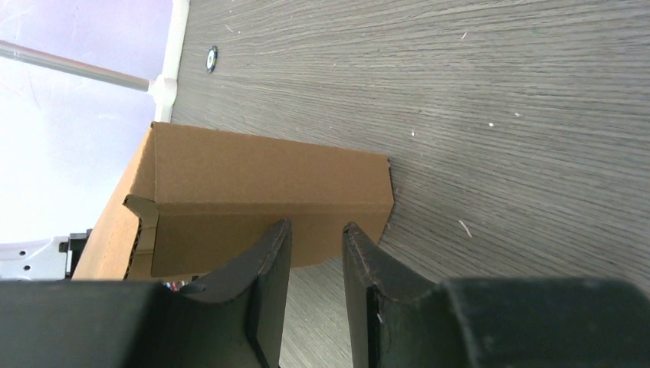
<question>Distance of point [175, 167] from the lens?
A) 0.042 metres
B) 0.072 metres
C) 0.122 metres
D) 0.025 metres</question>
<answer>C</answer>
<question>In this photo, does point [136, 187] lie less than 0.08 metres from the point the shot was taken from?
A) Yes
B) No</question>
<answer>B</answer>
